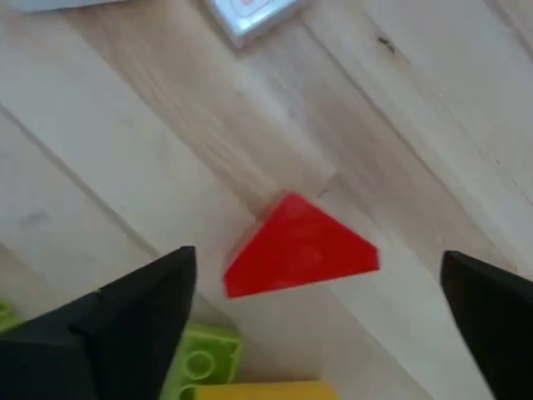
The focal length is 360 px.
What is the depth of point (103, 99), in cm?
15.7
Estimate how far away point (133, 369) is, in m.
0.07
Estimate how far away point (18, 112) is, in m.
0.15
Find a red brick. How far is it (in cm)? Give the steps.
Pixel: (300, 258)
Edges: (286, 193), (304, 285)
Span in the image = sqrt((304 - 286)^2 + (285 - 193)^2) = 94 px
True span ≈ 3.7 cm
Depth = focal length * true span / span in the image = 360 * 3.7 / 94 = 14.2 cm
